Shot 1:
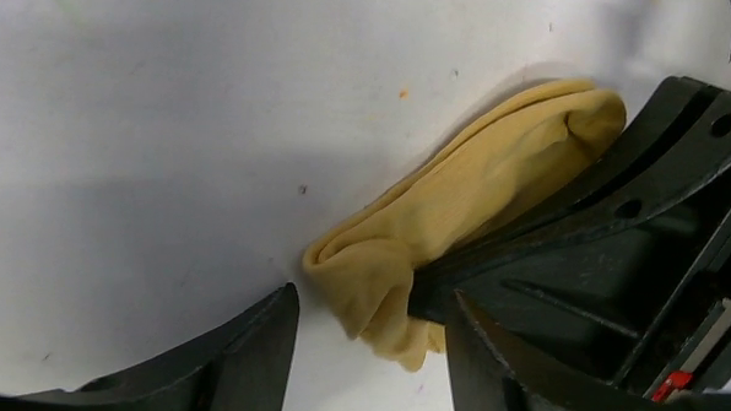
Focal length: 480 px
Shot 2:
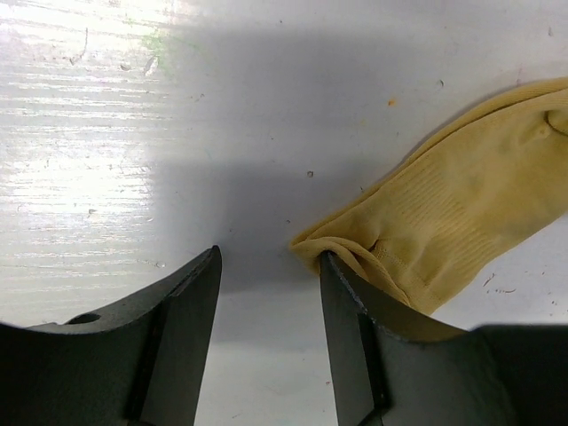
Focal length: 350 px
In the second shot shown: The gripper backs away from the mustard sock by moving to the left.
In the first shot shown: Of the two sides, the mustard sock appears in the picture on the right.
